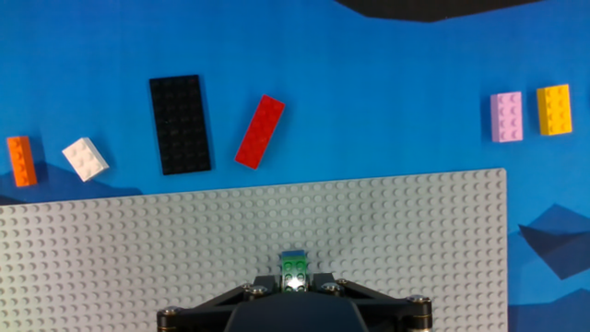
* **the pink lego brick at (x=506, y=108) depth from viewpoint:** 10.9 in.
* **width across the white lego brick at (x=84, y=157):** 0.7 in.
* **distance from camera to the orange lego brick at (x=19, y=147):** 10.4 in.
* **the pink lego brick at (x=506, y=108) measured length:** 1.2 in.
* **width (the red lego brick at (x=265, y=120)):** 0.6 in.
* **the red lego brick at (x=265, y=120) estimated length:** 1.9 in.
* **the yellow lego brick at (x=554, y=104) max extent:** 1.2 in.
